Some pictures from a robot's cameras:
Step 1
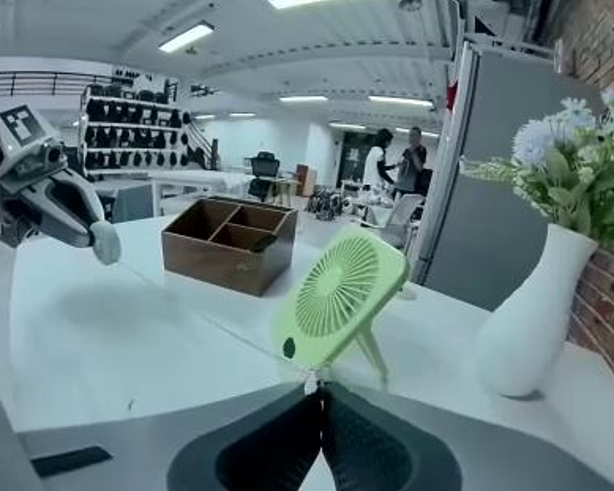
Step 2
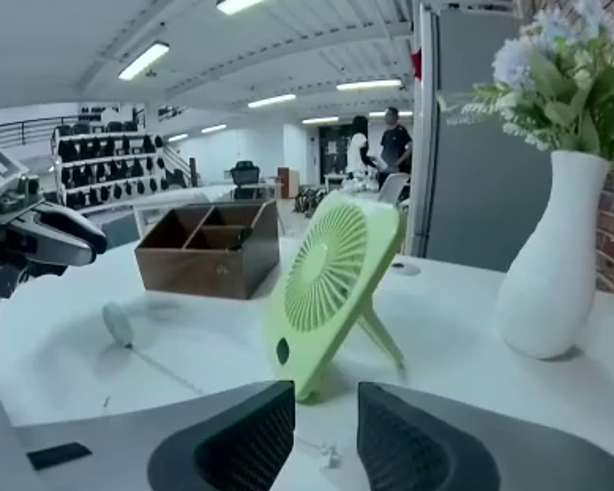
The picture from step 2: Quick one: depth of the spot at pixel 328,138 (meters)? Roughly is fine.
4.5
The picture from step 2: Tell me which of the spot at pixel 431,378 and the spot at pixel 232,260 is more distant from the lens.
spot at pixel 232,260
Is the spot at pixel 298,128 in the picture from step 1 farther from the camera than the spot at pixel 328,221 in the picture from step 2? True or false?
true
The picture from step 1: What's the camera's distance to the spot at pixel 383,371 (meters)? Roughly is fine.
0.2
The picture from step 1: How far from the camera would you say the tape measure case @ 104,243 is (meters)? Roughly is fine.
0.2
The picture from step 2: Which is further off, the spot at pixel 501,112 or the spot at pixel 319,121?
spot at pixel 319,121
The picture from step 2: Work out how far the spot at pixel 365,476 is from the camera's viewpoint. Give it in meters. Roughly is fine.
0.1
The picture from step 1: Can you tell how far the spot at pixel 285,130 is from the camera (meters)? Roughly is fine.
4.4
